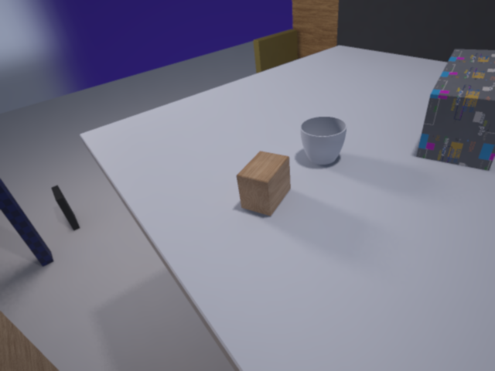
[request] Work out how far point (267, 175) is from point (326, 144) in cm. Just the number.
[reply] 12.8
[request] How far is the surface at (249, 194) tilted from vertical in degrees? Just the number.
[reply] 0
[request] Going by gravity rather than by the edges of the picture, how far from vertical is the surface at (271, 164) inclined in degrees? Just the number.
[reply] 90
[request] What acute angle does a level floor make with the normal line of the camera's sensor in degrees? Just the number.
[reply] 36
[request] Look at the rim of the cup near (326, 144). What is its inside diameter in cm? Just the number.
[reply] 6.9
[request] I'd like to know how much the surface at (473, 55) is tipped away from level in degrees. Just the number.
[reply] 0
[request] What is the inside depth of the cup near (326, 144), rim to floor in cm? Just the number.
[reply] 5.6
